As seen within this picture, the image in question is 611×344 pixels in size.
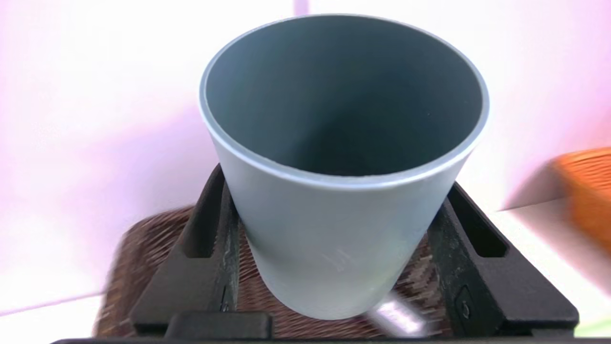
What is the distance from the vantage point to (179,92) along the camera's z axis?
0.258 metres

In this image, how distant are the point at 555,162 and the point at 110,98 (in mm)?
537

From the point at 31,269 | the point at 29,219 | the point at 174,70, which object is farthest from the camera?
the point at 31,269

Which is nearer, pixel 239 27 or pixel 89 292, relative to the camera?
pixel 239 27

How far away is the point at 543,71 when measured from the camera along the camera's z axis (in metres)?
0.336

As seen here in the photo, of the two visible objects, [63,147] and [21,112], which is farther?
[63,147]

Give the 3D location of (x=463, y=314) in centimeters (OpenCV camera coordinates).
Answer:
(4.4, 4.0, 8.4)

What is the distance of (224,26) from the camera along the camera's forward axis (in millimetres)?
239

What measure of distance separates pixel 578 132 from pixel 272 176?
1.651 ft

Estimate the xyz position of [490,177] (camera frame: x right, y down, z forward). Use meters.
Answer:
(0.250, 0.010, 0.407)

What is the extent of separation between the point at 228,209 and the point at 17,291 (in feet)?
1.238

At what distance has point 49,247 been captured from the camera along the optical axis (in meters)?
0.305

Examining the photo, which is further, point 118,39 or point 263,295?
point 263,295

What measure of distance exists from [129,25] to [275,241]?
221mm

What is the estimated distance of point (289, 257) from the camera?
88mm

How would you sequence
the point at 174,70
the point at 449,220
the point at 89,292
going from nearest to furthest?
1. the point at 449,220
2. the point at 174,70
3. the point at 89,292

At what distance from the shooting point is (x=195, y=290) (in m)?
0.073

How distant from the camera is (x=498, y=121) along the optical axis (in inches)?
14.18

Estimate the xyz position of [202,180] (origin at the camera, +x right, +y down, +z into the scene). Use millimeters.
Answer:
(-100, 10, 308)

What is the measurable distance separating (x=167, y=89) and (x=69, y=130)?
87 mm

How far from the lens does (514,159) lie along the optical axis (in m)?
0.401

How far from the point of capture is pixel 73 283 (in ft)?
1.100

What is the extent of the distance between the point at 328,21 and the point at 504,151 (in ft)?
1.243
